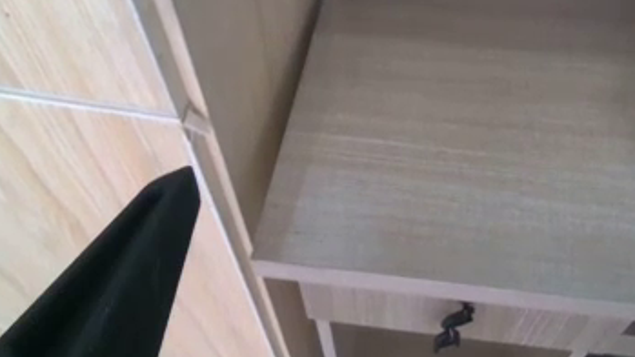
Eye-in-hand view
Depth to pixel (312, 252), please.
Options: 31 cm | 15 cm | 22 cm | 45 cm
45 cm
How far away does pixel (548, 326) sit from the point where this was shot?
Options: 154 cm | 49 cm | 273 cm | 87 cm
49 cm
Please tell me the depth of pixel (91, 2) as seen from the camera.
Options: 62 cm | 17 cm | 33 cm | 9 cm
33 cm
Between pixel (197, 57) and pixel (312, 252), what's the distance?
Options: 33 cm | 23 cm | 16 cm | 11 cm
16 cm
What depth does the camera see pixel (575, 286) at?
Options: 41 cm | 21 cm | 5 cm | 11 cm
41 cm
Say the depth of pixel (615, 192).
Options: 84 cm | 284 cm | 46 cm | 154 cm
46 cm
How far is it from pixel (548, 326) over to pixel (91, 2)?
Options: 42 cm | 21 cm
42 cm
